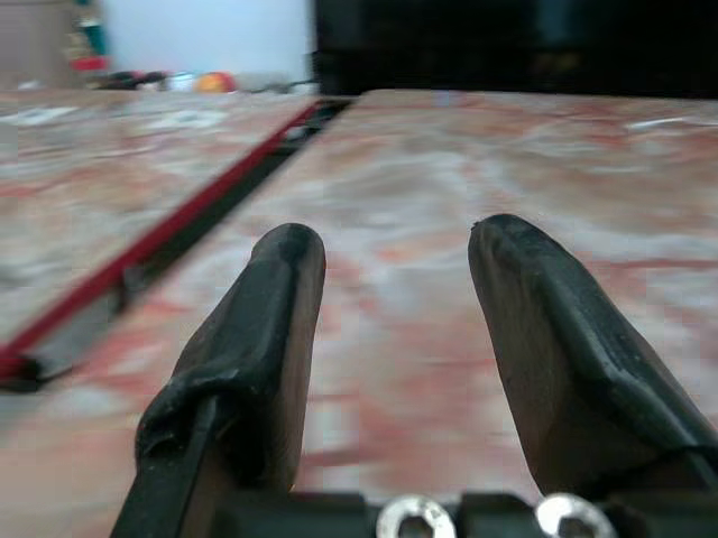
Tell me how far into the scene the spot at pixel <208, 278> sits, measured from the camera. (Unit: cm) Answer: 30.2 centimetres
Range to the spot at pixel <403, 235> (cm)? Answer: 35.1 centimetres
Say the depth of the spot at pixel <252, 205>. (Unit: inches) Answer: 16.1 inches
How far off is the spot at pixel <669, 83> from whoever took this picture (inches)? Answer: 34.5 inches
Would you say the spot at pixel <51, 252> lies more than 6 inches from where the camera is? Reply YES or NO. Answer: YES
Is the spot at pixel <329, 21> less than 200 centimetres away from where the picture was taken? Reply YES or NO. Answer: YES
